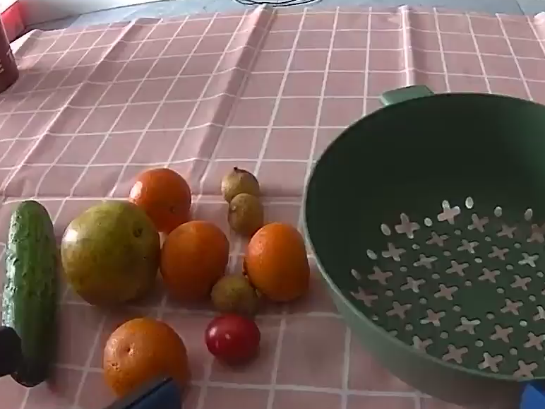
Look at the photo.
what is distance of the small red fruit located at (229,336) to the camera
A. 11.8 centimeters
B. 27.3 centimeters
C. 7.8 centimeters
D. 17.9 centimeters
B
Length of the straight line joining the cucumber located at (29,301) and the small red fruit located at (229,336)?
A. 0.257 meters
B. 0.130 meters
B
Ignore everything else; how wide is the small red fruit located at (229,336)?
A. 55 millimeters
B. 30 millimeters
B
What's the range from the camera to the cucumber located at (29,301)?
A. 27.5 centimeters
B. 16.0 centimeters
A
